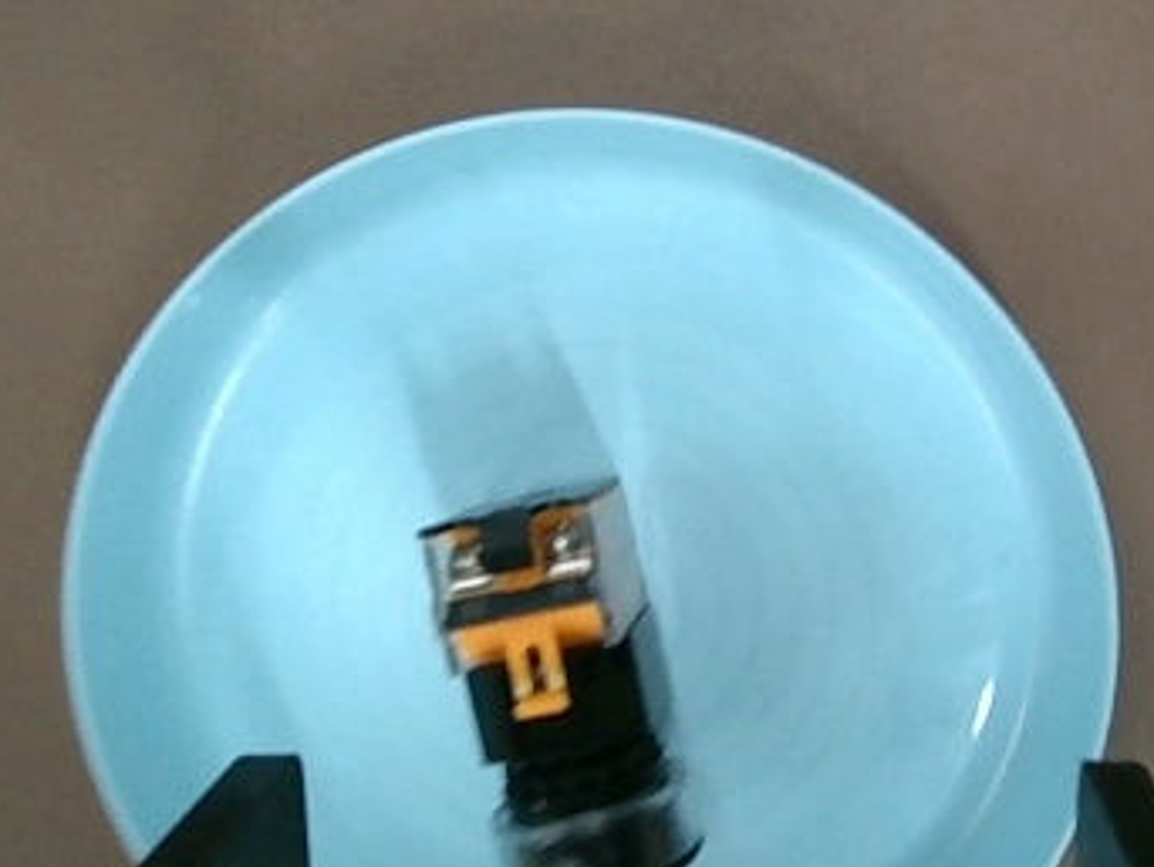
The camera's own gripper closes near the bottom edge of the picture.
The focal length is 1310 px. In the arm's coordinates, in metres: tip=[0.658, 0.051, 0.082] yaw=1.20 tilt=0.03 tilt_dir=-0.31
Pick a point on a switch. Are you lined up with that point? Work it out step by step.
Switch: at (544, 662)
Spot straight below the gripper: (718, 620)
Gap right in the image ~ -0.027 m
Gap up in the image ~ 0.003 m
Image right, in the arm's axes = (cos(yaw), sin(yaw)) = (cos(1.20), sin(1.20)) = (0.362, 0.932)
Image up, in the arm's axes = (-sin(yaw), cos(yaw)) = (-0.932, 0.362)
Move = gap right * image right + gap up * image up = -0.027 * (0.362, 0.932) + 0.003 * (-0.932, 0.362) = (-0.013, -0.024) m
Target = tip + move = (0.658, 0.051) + (-0.013, -0.024) = (0.645, 0.027) m
Length of the move = sqrt((-0.013)**2 + (-0.024)**2) = 0.027 m
Lined up (within 0.02 m)? 0.027 >= 0.02, so no
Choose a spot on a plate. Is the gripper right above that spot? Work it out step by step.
Plate: at (868, 426)
Spot straight below the gripper: (718, 620)
Gap right in the image ~ 0.029 m
Gap up in the image ~ 0.036 m
Image right, in the arm's axes = (cos(yaw), sin(yaw)) = (cos(1.20), sin(1.20)) = (0.362, 0.932)
Image up, in the arm's axes = (-sin(yaw), cos(yaw)) = (-0.932, 0.362)
Move = gap right * image right + gap up * image up = 0.029 * (0.362, 0.932) + 0.036 * (-0.932, 0.362) = (-0.023, 0.040) m
Target = tip + move = (0.658, 0.051) + (-0.023, 0.040) = (0.635, 0.091) m
Length of the move = sqrt((-0.023)**2 + 0.040**2) = 0.046 m
Lined up (within 0.02 m)? 0.046 >= 0.02, so no
